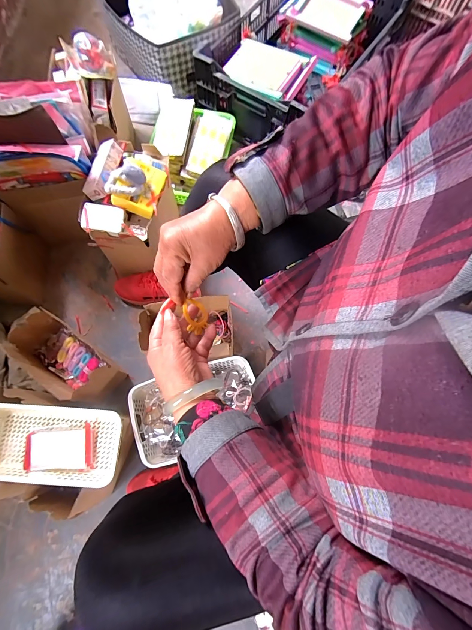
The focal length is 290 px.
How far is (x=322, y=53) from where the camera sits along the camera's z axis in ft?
3.558

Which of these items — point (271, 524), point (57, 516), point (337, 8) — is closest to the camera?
point (271, 524)

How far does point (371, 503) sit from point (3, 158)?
0.829 metres

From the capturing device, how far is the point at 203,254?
315 mm

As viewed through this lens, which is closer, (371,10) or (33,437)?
(33,437)

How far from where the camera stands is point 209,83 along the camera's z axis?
3.155 feet

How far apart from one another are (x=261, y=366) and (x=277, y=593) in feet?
1.897

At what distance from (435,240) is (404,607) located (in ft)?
0.654

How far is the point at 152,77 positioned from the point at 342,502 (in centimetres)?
128.5

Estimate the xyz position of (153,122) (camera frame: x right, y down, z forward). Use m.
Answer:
(-0.294, -0.658, 1.093)

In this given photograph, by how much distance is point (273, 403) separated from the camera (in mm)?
305

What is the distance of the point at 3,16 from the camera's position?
1.268 meters

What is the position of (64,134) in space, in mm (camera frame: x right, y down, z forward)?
(-379, -389, 677)

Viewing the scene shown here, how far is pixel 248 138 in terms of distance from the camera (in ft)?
3.323

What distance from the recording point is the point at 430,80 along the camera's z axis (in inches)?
10.21

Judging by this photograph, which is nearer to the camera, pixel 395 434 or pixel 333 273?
pixel 395 434

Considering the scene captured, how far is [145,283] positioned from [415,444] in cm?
72.3

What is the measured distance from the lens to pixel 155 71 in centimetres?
101.2

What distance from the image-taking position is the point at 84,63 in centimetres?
80.0

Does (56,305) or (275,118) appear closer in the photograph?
(56,305)

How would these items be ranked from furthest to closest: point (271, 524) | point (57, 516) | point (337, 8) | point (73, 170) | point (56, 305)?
point (337, 8) > point (56, 305) > point (73, 170) > point (57, 516) > point (271, 524)

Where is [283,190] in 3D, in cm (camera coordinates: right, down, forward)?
(4.7, -12.2, 31.2)

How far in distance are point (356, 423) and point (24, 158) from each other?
772mm
